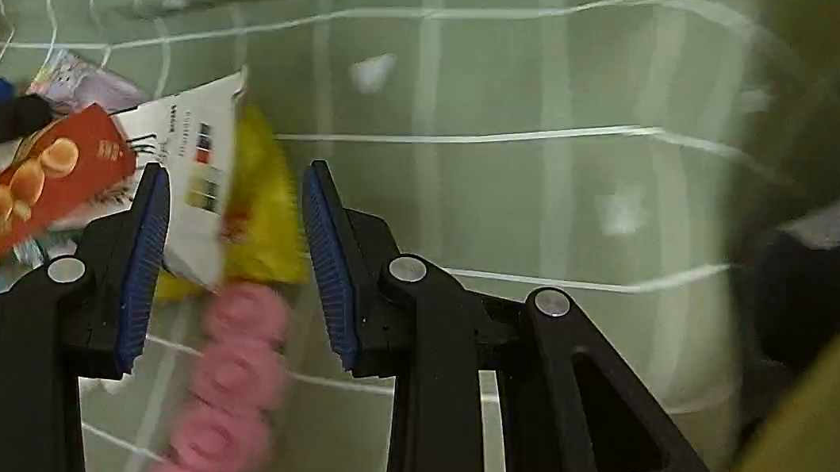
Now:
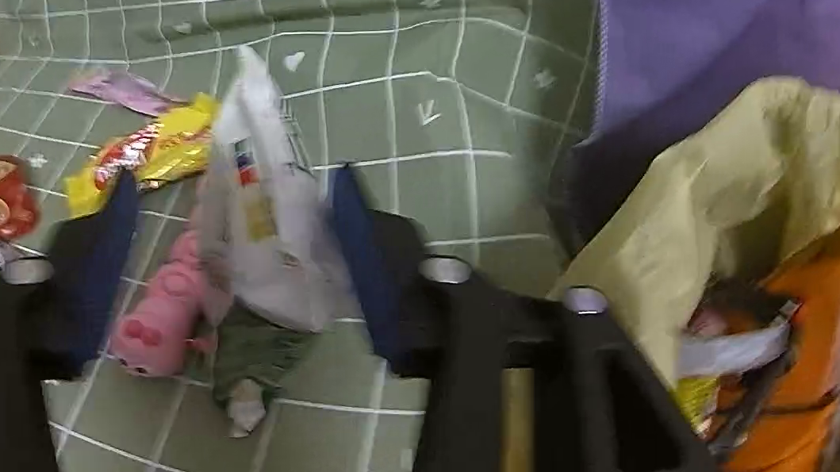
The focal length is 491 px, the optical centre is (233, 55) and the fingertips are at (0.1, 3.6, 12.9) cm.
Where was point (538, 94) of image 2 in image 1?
[747, 117]
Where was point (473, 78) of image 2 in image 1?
[684, 117]
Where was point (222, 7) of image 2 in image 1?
out of view
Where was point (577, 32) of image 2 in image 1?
[823, 38]
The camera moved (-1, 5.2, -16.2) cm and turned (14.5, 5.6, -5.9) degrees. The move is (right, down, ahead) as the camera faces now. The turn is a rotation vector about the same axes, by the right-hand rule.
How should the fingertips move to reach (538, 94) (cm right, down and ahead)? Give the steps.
In image 1: (747, 117)
Lens distortion: too large to triangulate
Depth by eye ≈ 28.1 cm
Right of the camera ≈ 20.3 cm
Down from the camera ≈ 2.6 cm
Offset = (right, down, depth) - fingertips = (20.3, 2.6, 28.1) - (0.1, 3.6, 12.9) = (20.2, -1.0, 15.2) cm
Between the fingers? no
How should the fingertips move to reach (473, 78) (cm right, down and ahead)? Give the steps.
In image 1: (684, 117)
Lens distortion: too large to triangulate
Depth by eye ≈ 28.1 cm
Right of the camera ≈ 15.0 cm
Down from the camera ≈ 1.5 cm
Offset = (right, down, depth) - fingertips = (15.0, 1.5, 28.1) - (0.1, 3.6, 12.9) = (14.9, -2.1, 15.2) cm
Between the fingers? no
